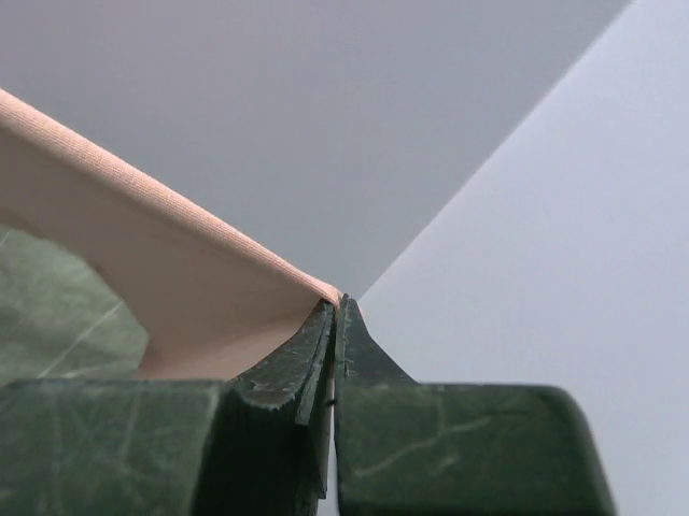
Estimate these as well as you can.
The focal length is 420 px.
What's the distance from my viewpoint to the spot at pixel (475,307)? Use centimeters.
53.3 cm.

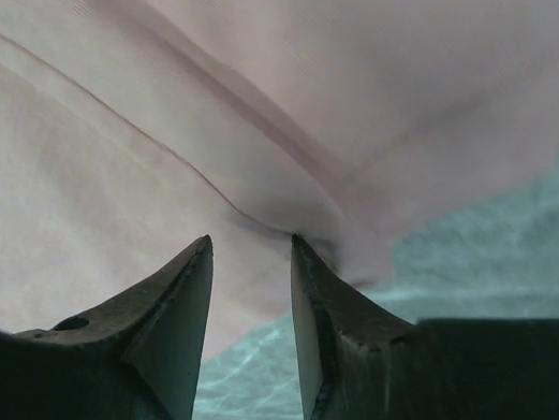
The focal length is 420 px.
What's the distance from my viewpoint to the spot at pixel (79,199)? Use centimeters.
15.8 cm.

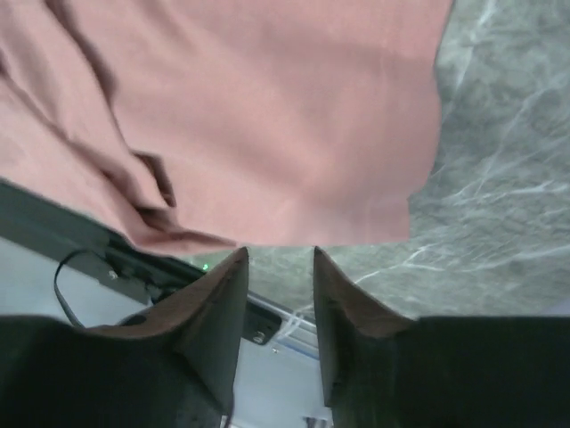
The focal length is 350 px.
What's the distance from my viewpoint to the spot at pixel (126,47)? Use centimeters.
20.4 cm.

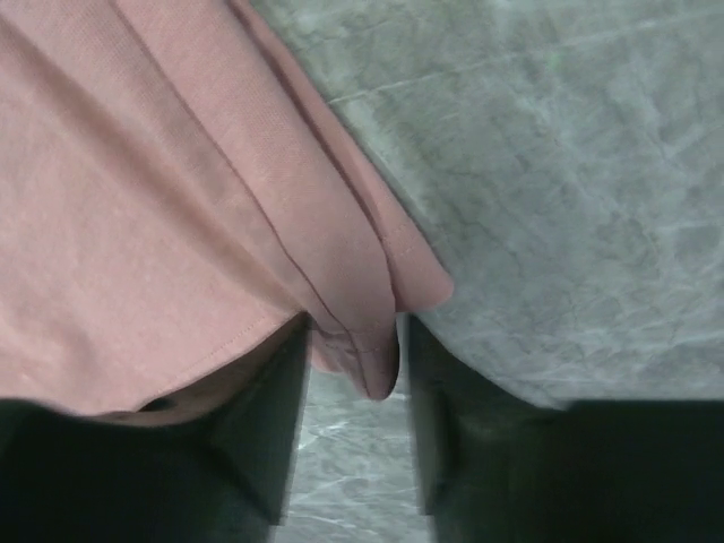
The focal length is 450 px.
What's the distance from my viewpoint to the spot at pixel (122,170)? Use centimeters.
12.2 cm.

